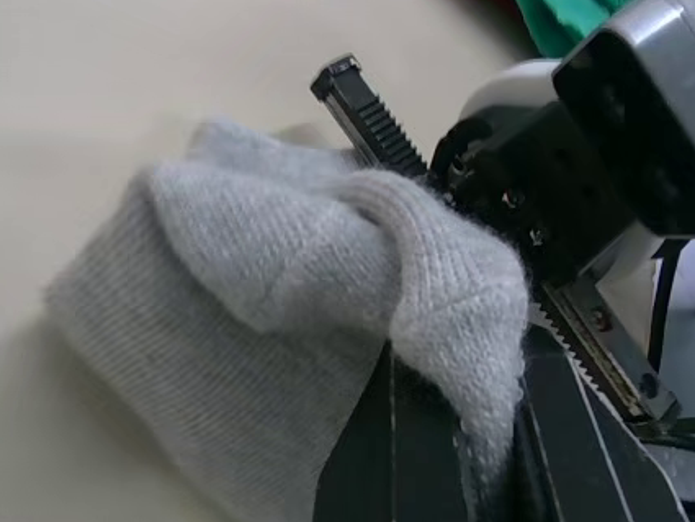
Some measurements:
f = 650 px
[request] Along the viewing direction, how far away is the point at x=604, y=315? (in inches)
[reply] 5.9 inches
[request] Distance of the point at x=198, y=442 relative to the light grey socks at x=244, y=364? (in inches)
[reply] 0.8 inches
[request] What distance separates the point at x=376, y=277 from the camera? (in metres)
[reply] 0.074 metres
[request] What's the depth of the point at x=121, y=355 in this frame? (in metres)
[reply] 0.106 metres
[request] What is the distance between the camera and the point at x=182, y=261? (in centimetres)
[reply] 9.3 centimetres
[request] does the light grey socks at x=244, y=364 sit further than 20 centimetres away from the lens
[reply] no
